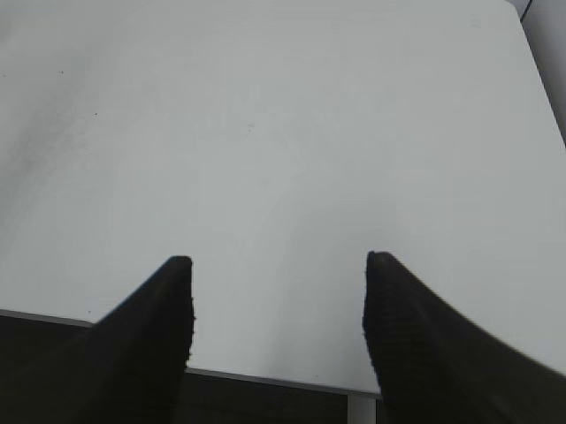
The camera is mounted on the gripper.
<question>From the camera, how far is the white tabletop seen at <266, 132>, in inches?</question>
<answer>18.7 inches from the camera.</answer>
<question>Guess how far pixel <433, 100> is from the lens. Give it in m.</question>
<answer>0.513 metres or so.</answer>
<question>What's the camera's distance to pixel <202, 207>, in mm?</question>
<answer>That's 416 millimetres.</answer>
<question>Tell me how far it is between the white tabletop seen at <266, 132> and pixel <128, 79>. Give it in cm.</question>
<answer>Roughly 18.9 centimetres.</answer>
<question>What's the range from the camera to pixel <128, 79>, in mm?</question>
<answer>Pixel <128, 79> sits about 525 millimetres away.</answer>
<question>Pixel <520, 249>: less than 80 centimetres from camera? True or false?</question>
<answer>true</answer>
